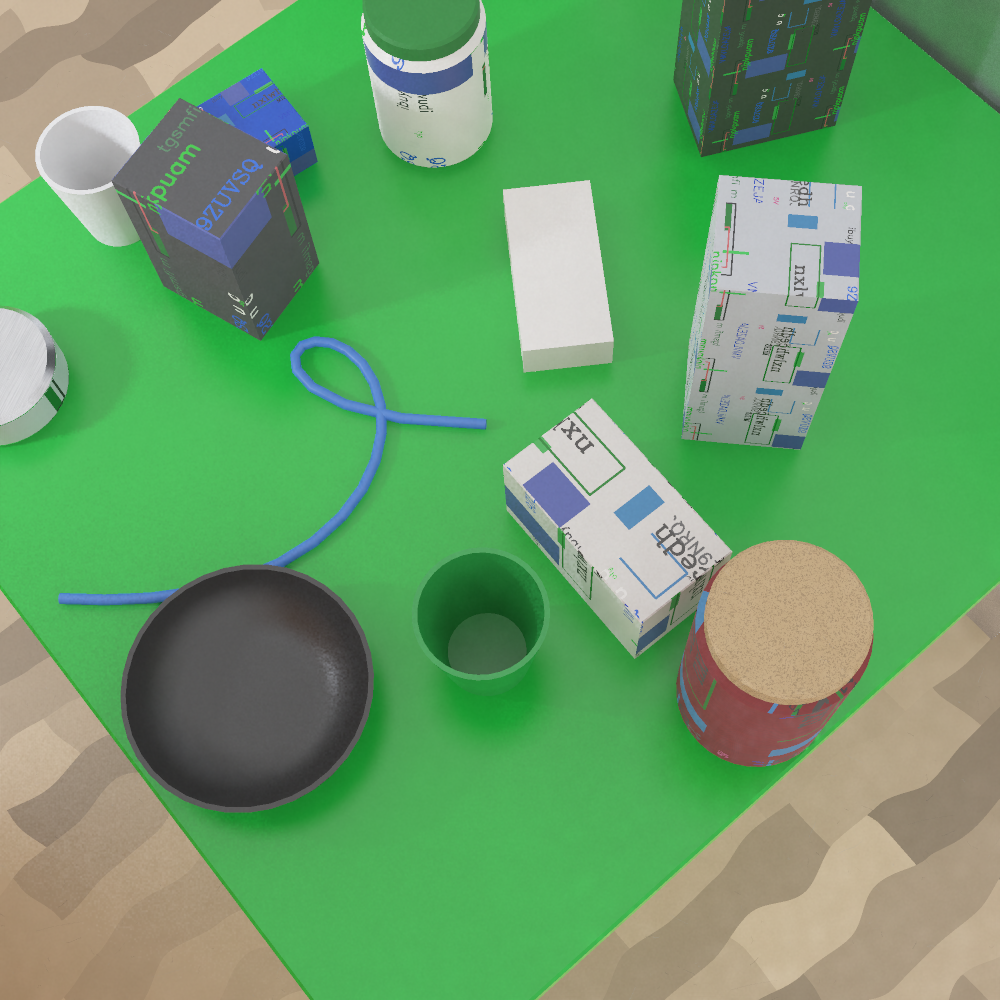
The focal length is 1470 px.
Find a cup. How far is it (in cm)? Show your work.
Location: (87, 164)
Endpoints: (87, 106), (87, 228)
Apparent size = 228 - 106 = 122 px
Physical size ~ 7.6 cm
Depth = focal length * physical size / apparent size = 1470 * 7.6 / 122 = 91.6 cm
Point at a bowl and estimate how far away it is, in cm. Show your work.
Location: (247, 688)
Endpoints: (160, 784), (333, 592)
Apparent size = sqrt((333 - 160)**2 + (784 - 592)**2) = 258 px
Physical size ~ 14.2 cm
Depth = focal length * physical size / apparent size = 1470 * 14.2 / 258 = 80.9 cm
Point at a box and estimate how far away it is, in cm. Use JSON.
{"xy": [613, 526], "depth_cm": 81.3}
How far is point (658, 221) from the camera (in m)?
0.967
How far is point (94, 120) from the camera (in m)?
0.931
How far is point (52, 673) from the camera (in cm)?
156.8
